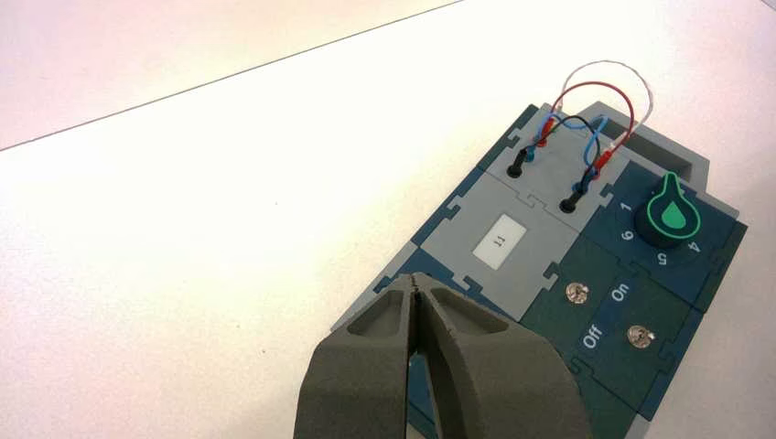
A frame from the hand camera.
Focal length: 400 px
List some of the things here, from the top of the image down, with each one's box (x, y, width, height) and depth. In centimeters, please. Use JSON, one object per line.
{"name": "modular control panel board", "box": [335, 105, 412, 334], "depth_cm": 32.6}
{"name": "black green rotary knob", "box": [634, 172, 67, 76], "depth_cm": 32.8}

